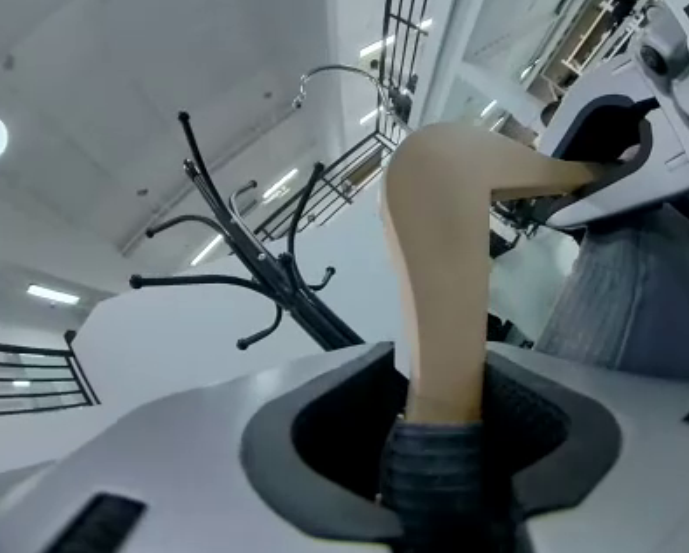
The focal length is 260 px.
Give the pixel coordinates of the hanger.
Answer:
(432,275)

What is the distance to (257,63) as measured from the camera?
3.934 metres

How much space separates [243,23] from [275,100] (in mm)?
1832

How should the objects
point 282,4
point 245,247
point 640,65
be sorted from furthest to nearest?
point 282,4 → point 245,247 → point 640,65

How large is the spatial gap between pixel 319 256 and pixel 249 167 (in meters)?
4.149

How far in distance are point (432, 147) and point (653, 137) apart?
121 millimetres

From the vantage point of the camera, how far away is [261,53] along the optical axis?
148.58 inches

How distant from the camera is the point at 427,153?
0.336 feet

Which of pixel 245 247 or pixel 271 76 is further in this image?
pixel 271 76

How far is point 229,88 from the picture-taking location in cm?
407.4

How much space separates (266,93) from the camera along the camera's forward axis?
4.632 m

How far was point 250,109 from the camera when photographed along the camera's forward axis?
15.623ft

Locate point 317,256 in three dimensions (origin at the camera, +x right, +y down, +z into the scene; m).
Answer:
(-0.301, -0.217, 2.992)

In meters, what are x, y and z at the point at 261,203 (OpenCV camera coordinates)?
(-2.097, -1.709, 6.494)

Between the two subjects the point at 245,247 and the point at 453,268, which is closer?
the point at 453,268

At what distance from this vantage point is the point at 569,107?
10.3 centimetres

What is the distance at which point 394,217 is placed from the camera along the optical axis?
0.101 metres

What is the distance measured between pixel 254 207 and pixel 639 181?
7.028 m
